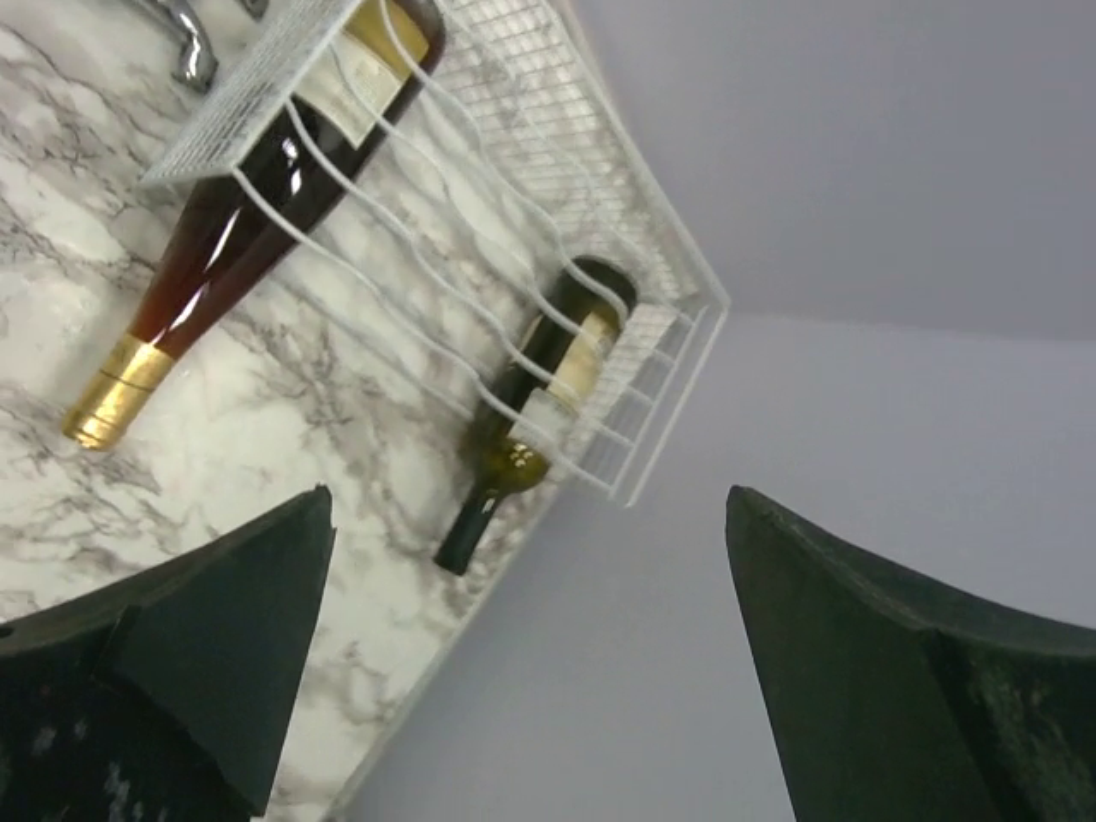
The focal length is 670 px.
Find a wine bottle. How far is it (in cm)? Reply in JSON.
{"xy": [226, 244], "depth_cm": 37.0}
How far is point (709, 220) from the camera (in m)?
0.71
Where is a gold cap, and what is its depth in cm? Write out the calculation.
Pixel: (115, 394)
Edges: (80, 443), (152, 344)
Apparent size = √((152 - 80)² + (443 - 344)²) = 122 px
Actual size ≈ 6.3 cm
Distance = focal length × actual size / apparent size = 670 × 6.3 / 122 = 34.6 cm
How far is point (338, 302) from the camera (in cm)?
48.6
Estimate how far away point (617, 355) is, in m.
0.61
